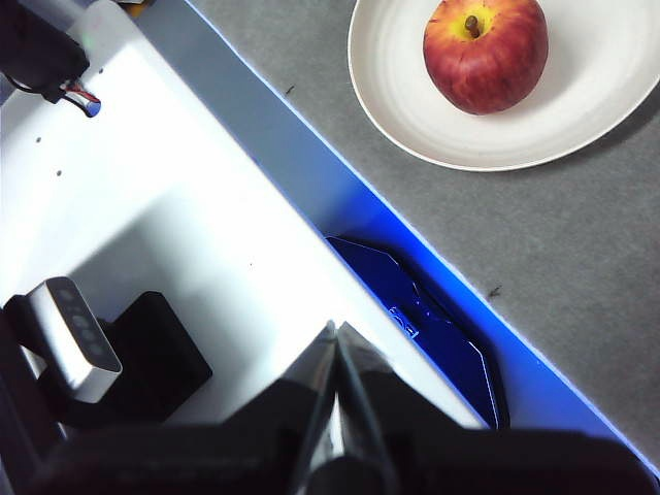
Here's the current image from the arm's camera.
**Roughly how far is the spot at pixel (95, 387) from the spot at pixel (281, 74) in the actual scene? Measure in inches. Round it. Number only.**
10

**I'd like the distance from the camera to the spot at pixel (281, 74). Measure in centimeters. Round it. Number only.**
37

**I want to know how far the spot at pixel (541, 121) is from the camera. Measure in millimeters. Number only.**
295

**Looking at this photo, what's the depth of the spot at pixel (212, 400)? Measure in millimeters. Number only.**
345

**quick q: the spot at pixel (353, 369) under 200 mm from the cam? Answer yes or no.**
yes

